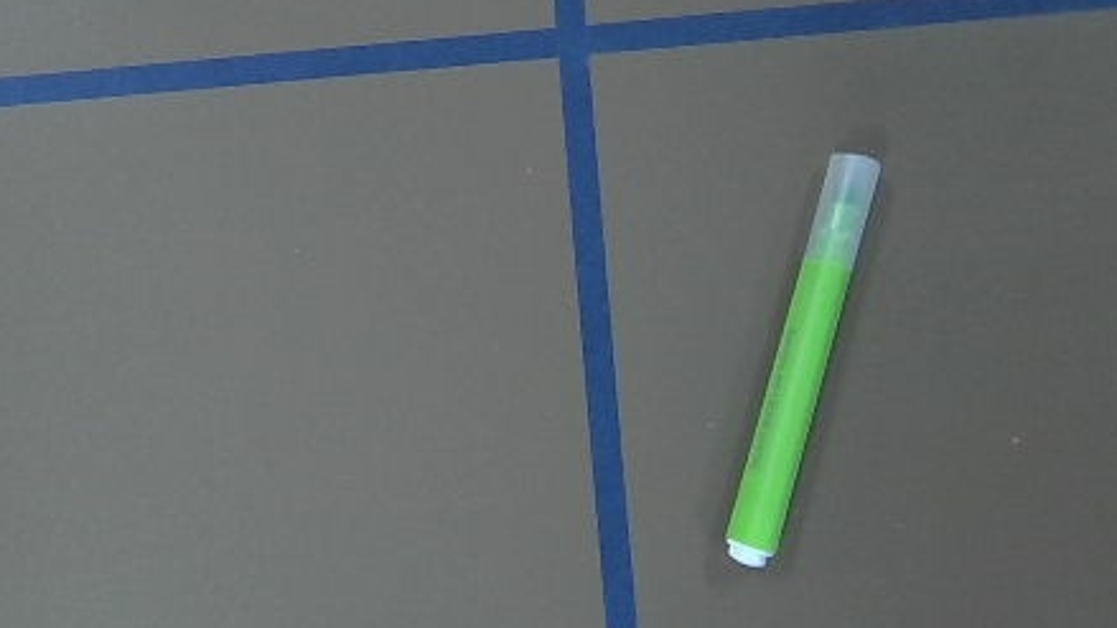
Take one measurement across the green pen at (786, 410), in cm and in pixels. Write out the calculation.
Physical size ~ 13.4 cm
Edge pixels: (745, 565), (856, 155)
Apparent size = sqrt((856 - 745)**2 + (565 - 155)**2) = 425 px
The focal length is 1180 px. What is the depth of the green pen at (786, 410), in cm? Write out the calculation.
Distance from the camera = focal length * physical size / apparent size = 1180 * 13.4 / 425 = 37.2 cm
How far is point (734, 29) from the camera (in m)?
0.391
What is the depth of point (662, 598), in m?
0.384
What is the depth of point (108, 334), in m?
0.400
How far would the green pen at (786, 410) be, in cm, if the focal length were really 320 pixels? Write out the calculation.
Distance from the camera = focal length * physical size / apparent size = 320 * 13.4 / 425 = 10.1 cm
